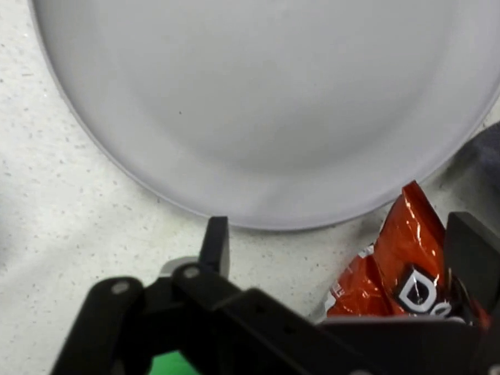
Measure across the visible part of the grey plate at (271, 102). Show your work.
Actual size: about 24.0 cm
Edge pixels: (73, 110), (487, 110)
Apparent size = 487 - 73 = 414 px
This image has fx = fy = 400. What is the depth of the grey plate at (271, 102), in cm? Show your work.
Distance from the camera = focal length * actual size / apparent size = 400 * 24.0 / 414 = 23.2 cm
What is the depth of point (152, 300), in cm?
10.8
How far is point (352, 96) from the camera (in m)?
0.24
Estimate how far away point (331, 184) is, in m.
0.25
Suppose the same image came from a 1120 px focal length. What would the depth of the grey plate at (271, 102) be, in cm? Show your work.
Distance from the camera = focal length * actual size / apparent size = 1120 * 24.0 / 414 = 64.9 cm
